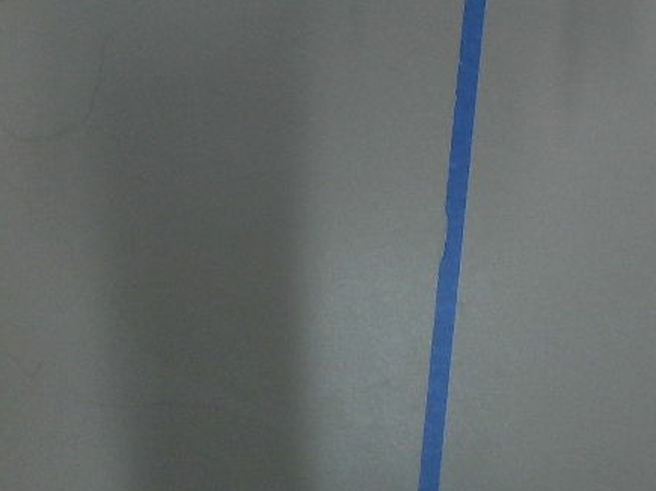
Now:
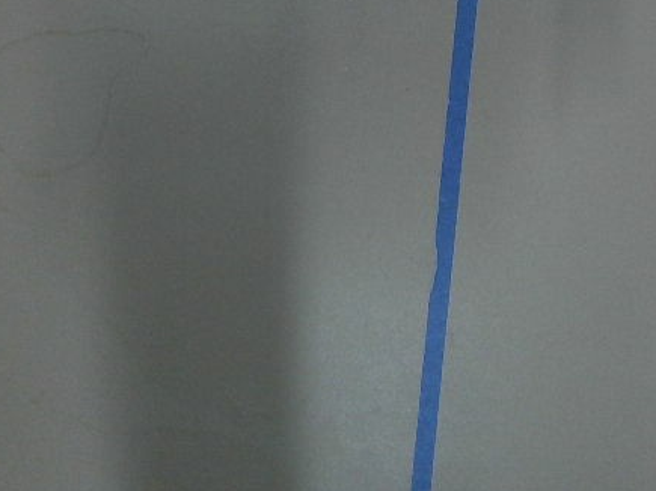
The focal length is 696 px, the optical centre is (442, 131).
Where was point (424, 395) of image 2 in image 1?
[434, 368]
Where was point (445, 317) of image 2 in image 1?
[456, 287]
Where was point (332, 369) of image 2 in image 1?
[339, 341]
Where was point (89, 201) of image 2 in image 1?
[84, 166]
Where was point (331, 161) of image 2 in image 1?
[336, 125]
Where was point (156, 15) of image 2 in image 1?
out of view
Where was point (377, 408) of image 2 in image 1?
[386, 382]
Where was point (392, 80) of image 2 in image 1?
[400, 39]
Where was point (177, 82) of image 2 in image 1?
[174, 41]
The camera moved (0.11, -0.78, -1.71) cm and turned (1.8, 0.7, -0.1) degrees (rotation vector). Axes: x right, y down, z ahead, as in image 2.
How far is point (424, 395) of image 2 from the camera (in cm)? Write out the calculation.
Match in image 1: (434, 368)
Lens distortion: small
With the camera's turn undone = (434, 368) rotated by (-1.8, -0.7, 0.1) degrees = (425, 393)
Parallax in y = 393 - 395 = -2 px, too small to triangulate
Depth by eye ~ 35.9 cm
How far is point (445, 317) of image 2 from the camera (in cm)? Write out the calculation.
Match in image 1: (456, 287)
Lens distortion: small
With the camera's turn undone = (456, 287) rotated by (-1.8, -0.7, 0.1) degrees = (447, 310)
Parallax in y = 310 - 317 = -7 px, too small to triangulate
Depth by eye ~ 35.7 cm
